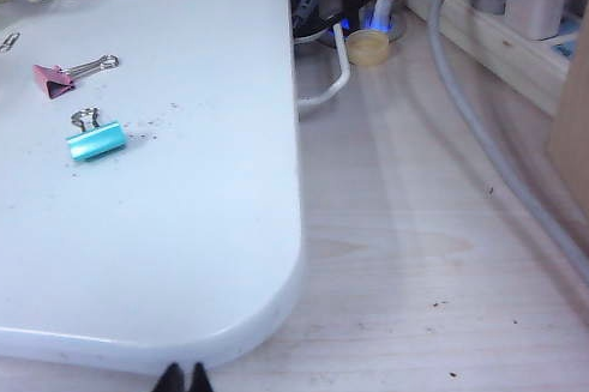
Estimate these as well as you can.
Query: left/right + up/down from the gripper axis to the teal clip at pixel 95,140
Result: Left 6.4 centimeters, down 4.7 centimeters
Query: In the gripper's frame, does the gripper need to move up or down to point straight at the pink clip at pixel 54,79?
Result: Down
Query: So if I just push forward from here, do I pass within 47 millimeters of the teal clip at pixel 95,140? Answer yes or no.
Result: No
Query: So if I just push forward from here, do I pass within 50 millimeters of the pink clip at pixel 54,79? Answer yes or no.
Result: No
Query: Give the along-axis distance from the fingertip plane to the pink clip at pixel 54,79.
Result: 23.2 centimeters
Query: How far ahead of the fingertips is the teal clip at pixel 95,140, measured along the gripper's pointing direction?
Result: 16.2 centimeters
